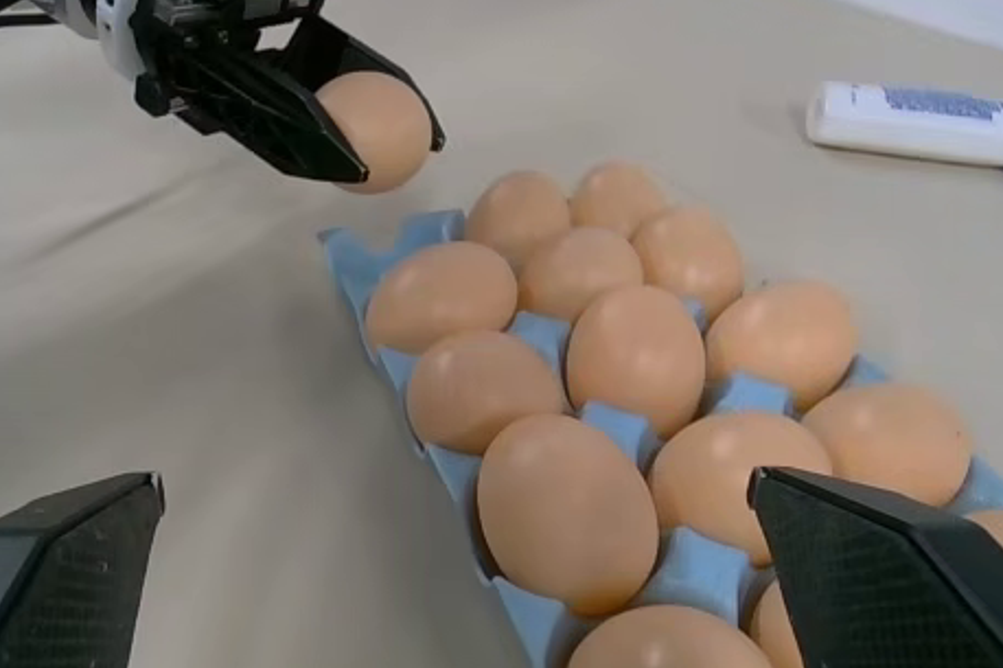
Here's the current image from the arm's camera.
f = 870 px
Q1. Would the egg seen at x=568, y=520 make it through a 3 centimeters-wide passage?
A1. no

